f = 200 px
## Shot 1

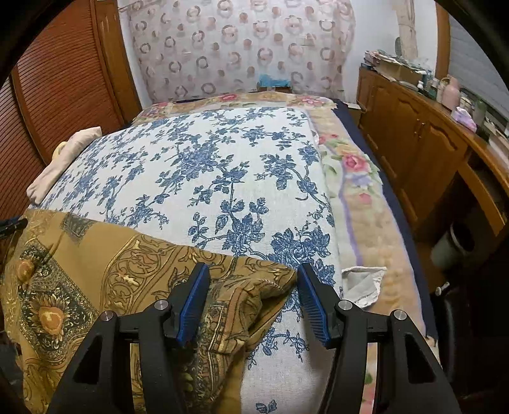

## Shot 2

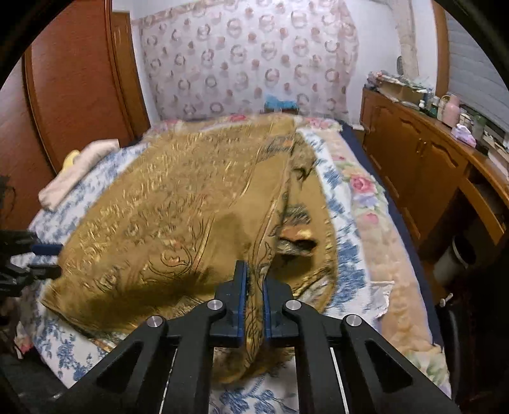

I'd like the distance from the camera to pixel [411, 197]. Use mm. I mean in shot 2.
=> about 1000 mm
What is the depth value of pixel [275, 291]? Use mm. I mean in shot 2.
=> about 93 mm
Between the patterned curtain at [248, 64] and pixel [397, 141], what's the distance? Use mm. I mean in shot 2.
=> about 1511 mm
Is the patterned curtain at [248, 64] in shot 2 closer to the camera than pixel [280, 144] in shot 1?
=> nope
